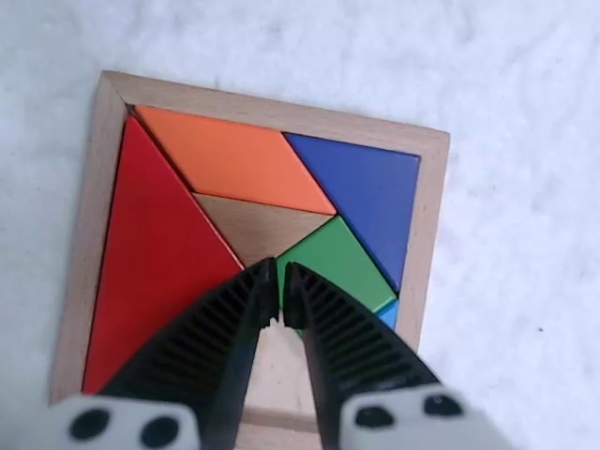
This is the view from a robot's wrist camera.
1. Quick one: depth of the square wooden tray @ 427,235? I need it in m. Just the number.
0.144
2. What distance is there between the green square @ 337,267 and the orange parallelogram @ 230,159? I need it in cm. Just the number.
5.1
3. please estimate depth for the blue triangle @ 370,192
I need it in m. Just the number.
0.144
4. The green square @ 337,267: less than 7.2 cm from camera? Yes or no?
no
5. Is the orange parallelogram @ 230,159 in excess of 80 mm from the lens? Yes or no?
yes
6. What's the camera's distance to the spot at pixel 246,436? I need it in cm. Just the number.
14.5
